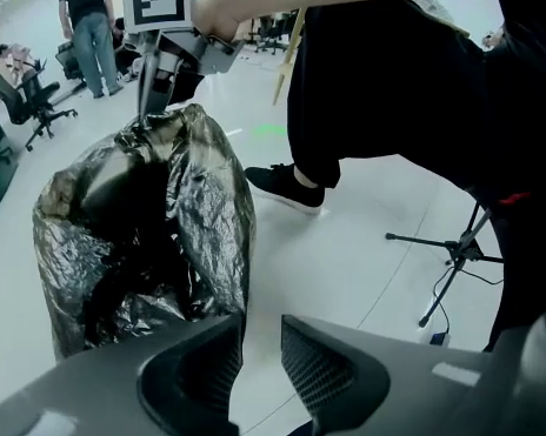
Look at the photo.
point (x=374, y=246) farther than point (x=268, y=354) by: 202 mm.
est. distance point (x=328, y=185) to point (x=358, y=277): 279 mm.
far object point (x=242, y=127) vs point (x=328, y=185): Point (x=242, y=127).
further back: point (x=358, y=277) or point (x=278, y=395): Point (x=358, y=277).
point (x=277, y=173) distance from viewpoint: 549 mm.
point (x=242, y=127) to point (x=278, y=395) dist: 1083 mm.
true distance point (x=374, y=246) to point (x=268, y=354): 456 mm.
